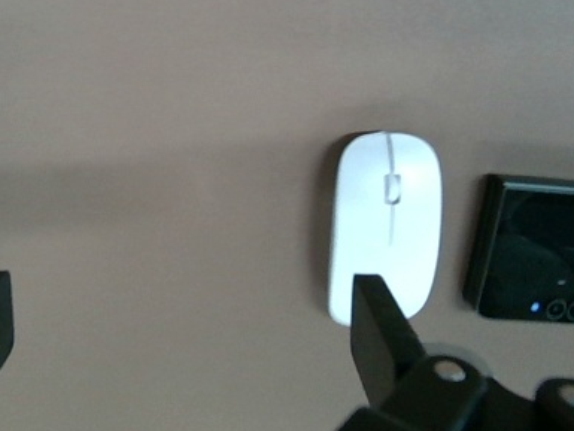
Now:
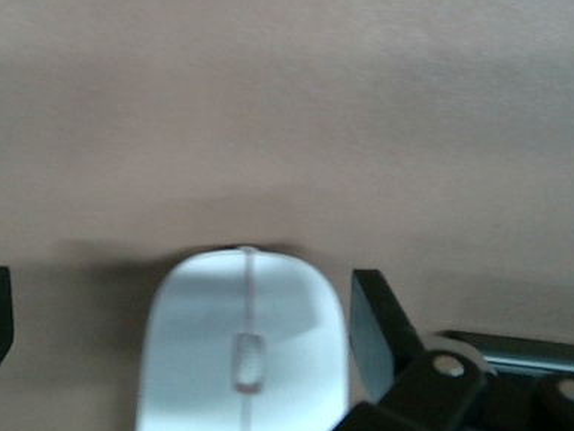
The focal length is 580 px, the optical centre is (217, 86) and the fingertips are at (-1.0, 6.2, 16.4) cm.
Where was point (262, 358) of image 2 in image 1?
[400, 185]
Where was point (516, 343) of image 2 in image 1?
[524, 178]
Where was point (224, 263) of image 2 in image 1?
[374, 137]
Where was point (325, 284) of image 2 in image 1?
[431, 147]
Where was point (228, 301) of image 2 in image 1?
[379, 157]
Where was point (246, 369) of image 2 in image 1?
[392, 192]
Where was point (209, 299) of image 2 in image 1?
[369, 156]
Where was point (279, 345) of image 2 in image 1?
[408, 178]
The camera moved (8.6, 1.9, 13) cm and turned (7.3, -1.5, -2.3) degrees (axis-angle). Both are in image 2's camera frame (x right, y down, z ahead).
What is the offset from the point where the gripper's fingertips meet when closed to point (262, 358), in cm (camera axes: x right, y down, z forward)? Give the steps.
Same point in image 1: (400, 185)
Lens distortion: small
Without the rotation = (400, 185) rotated by (-7.3, 1.5, 2.3) degrees = (417, 272)
Parallax in x = 417 - 262 = 155 px
Pixels from centre = 417 - 217 = 200 px
Depth = (focal length * move right - pixels from centre * move ahead) / parallax = (580 * 8.6 - 200 * 13) / 155 = (4988 - 2600) / 155 = 2388 / 155 = 15.4 cm
Right of the camera = (x - centre x) * depth / focal length = (262 - 217) * 15.4 / 580 = 1.2 cm
Down from the camera = (y - centre y) * depth / focal length = (358 - 86) * 15.4 / 580 = 7.2 cm
Offset = (right, down, depth) - fingertips = (1.2, 7.2, 15.4) - (-1.0, 6.2, 16.4) = (2.2, 1.0, -1.0) cm
Would the fingertips close on that exact spot? maybe
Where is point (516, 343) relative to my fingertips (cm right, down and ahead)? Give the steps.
Same point in image 1: (524, 178)
Lens distortion: small
Without the rotation = (524, 178) rotated by (-7.3, 1.5, 2.3) degrees = (548, 271)
Parallax in y = 271 - 343 = -72 px
Pixels from centre = 271 - 86 = 185 px
Depth = (focal length * move down - pixels from centre * move ahead) / parallax = (580 * 1.9 - 185 * 13) / (-72) = (1102 - 2405) / (-72) = -1303 / (-72) = 18.1 cm
Right of the camera = (x - centre x) * depth / focal length = (516 - 217) * 18.1 / 580 = 9.3 cm
Down from the camera = (y - centre y) * depth / focal length = (343 - 86) * 18.1 / 580 = 8.0 cm
Offset = (right, down, depth) - fingertips = (9.3, 8.0, 18.1) - (-1.0, 6.2, 16.4) = (10.3, 1.8, 1.7) cm
Would the fingertips close on that exact spot? no
